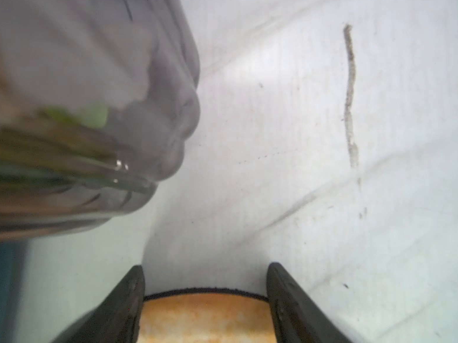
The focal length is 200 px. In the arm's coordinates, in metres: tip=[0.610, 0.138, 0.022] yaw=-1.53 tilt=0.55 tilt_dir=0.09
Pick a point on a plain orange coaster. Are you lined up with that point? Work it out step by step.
Plain orange coaster: at (206, 320)
Going straight down, the gripper lands at: (206, 274)
Offset right in the picture ≈ 0.001 m
Offset up in the picture ≈ -0.020 m
Picture right, in the arm's axes = (cos(yaw), sin(yaw)) = (cos(-1.53), sin(-1.53)) = (0.041, -0.999)
Picture up, in the arm's axes = (-sin(yaw), cos(yaw)) = (0.999, 0.041)
Move = offset right · picture right + offset up · picture up = 0.001 · (0.041, -0.999) + (-0.020) · (0.999, 0.041) = (-0.020, -0.002) m
New position = tip + move = (0.610, 0.138) + (-0.020, -0.002) = (0.590, 0.136) m
Length of the move = √((-0.020)² + (-0.002)²) = 0.02010 m
Lined up (within 0.02 m)? 0.02010 ≥ 0.02, so no
